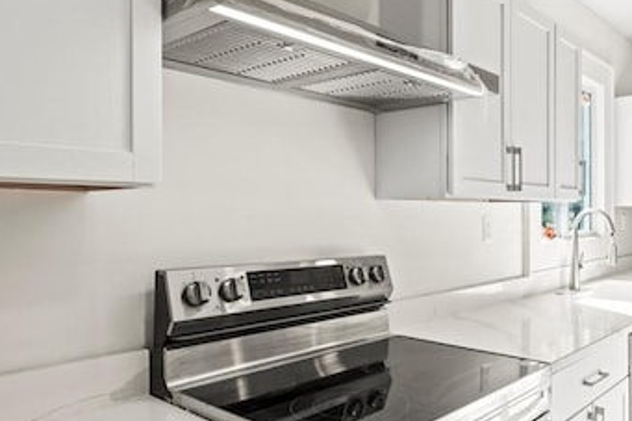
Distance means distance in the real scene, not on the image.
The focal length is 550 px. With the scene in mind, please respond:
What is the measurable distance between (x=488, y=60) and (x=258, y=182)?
0.90 metres

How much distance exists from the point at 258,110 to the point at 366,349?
777 millimetres

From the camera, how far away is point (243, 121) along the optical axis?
1617 millimetres

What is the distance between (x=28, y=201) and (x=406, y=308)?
125cm

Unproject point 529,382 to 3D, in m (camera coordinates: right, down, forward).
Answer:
(0.54, 0.44, 1.31)

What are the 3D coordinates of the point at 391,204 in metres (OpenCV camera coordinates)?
(0.29, -0.02, 2.02)

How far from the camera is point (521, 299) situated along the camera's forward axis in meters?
2.57

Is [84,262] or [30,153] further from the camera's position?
[84,262]

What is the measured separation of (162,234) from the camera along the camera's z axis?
4.79ft

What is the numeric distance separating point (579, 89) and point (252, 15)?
1871mm

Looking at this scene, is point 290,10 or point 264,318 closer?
point 290,10

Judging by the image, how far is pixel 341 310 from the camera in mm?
1695

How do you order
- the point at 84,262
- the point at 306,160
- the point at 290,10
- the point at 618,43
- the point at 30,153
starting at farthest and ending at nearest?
the point at 618,43 → the point at 306,160 → the point at 84,262 → the point at 290,10 → the point at 30,153

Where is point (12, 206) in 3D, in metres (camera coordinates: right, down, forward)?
(-0.60, -0.01, 1.26)

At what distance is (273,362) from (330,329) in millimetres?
222

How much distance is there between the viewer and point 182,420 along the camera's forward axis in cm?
119

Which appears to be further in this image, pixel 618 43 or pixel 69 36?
pixel 618 43

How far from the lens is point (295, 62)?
1.40 m

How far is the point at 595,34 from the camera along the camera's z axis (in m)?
3.49

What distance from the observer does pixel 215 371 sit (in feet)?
4.58

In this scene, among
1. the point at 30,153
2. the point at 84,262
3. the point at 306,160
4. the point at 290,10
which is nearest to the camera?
the point at 30,153

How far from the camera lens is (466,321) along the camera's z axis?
2.06m

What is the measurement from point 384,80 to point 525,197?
0.86 m
